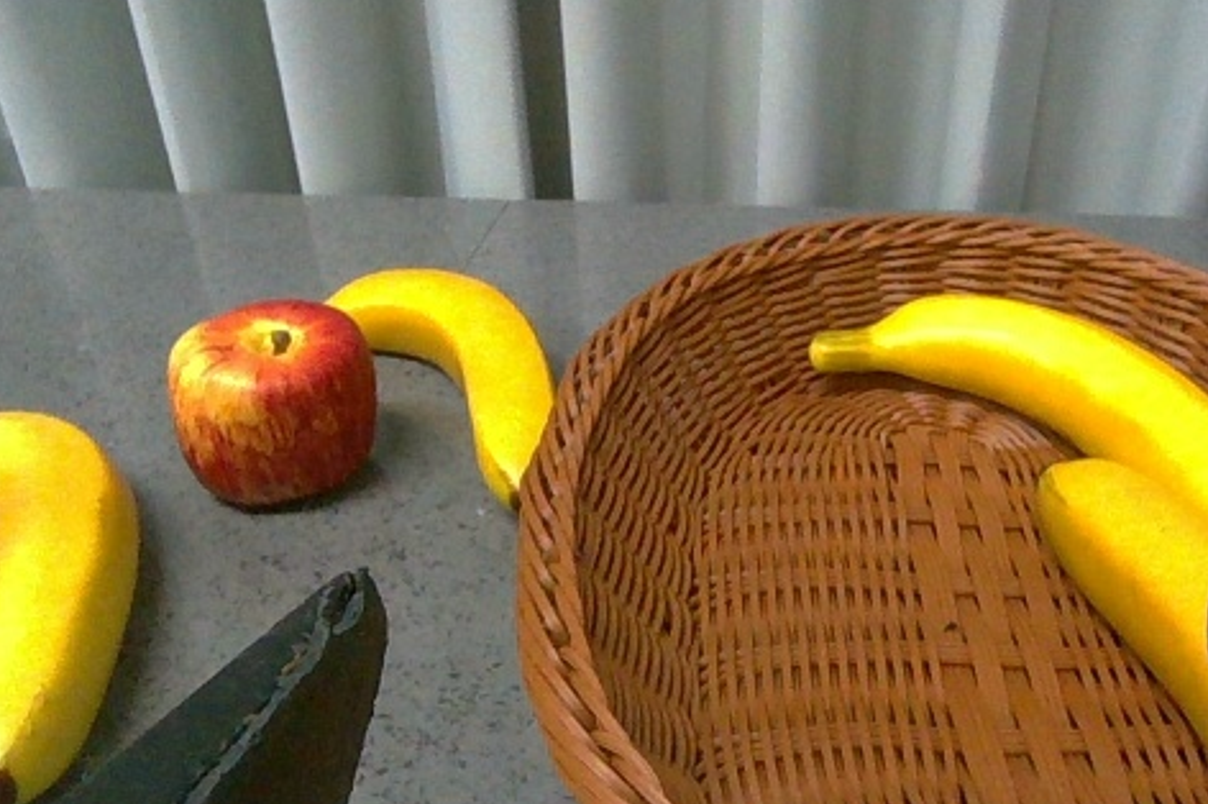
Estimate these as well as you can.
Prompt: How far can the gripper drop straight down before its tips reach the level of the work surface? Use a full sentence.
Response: To bring its tips level with the work surface, the hand must descend 15.9 cm.

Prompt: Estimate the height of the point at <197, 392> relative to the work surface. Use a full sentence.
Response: Measured up from the work surface, the point at <197, 392> is at 5.1 cm.

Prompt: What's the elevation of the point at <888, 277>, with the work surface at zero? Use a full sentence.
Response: Measured up from the work surface, the point at <888, 277> is at 5.1 cm.

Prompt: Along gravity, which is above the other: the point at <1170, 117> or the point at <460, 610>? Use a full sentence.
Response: Of the point at <1170, 117> and the point at <460, 610>, the point at <1170, 117> is higher.

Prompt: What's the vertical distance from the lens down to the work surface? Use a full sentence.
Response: The camera is 22.9 cm above the work surface.

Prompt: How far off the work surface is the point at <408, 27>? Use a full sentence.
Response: Measured up from the work surface, the point at <408, 27> is at 9.4 cm.

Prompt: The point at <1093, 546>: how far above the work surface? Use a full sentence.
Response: Measured up from the work surface, the point at <1093, 546> is at 3.7 cm.

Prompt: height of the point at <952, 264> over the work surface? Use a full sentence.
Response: Relative to the work surface, the height of the point at <952, 264> is 5.7 cm.

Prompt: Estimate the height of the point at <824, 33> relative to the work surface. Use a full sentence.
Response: The point at <824, 33> is 10.0 cm above the work surface.

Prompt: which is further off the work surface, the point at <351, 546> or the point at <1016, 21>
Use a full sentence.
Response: Of the point at <351, 546> and the point at <1016, 21>, the point at <1016, 21> is higher.

